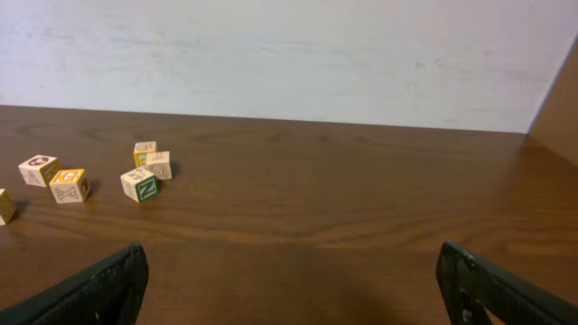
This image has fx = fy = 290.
> Give the lateral move that would center the gripper on the pale wooden cube at (x=39, y=168).
A. 0.309m to the left
B. 0.309m to the right
A
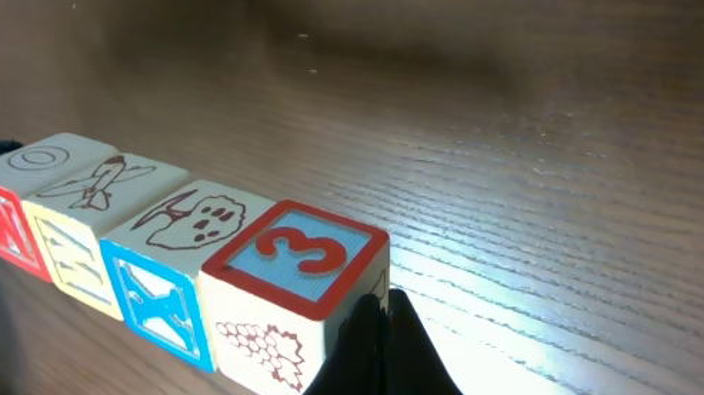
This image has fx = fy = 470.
> Give the lateral move that would center the gripper on the whitish block at (x=156, y=248).
A. 0.047m to the left
B. 0.047m to the right
A
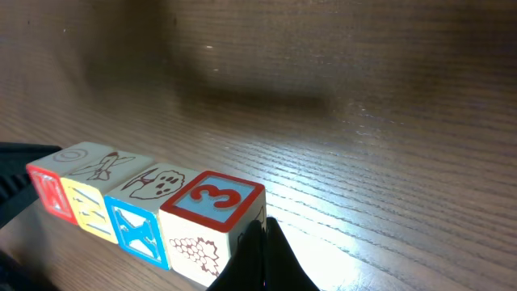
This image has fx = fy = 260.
> Give the lateral move that would center the gripper on the pale wooden cube at (x=208, y=212).
0.017m to the left
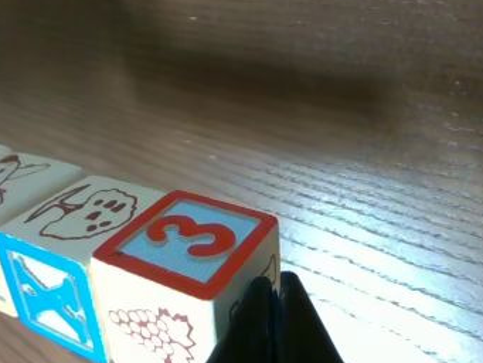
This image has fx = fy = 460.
> Give the lateral move that would center the gripper on the whitish block at (x=47, y=243).
A. 0.048m to the left
B. 0.048m to the right
A
